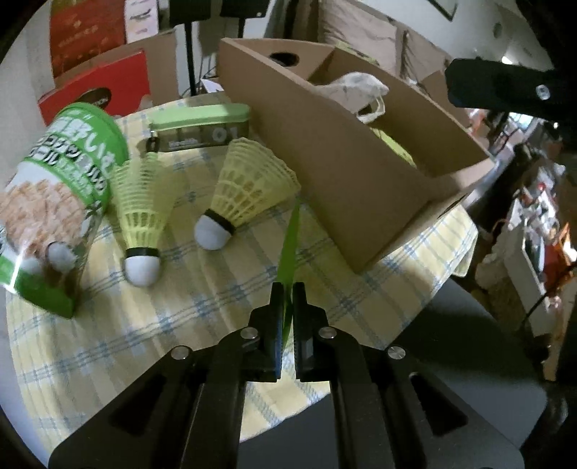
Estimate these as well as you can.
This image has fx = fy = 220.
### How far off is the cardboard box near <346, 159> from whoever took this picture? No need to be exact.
The cardboard box near <346, 159> sits 14 cm from the camera.

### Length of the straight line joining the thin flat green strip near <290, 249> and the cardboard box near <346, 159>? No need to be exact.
Taking depth into account, the thin flat green strip near <290, 249> and the cardboard box near <346, 159> are 7 cm apart.

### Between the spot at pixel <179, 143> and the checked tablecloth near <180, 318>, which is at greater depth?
In this photo, of the spot at pixel <179, 143> and the checked tablecloth near <180, 318>, the more distant one is the spot at pixel <179, 143>.

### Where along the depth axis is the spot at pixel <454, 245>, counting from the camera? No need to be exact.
The spot at pixel <454, 245> appears at a camera distance of 21 cm.

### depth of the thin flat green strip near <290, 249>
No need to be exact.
The camera depth at the thin flat green strip near <290, 249> is 14 cm.

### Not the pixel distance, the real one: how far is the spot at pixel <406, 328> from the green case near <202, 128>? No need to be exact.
The distance separating the spot at pixel <406, 328> and the green case near <202, 128> is roughly 26 cm.

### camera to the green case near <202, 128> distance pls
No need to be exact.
The camera's distance to the green case near <202, 128> comes out to 19 cm.

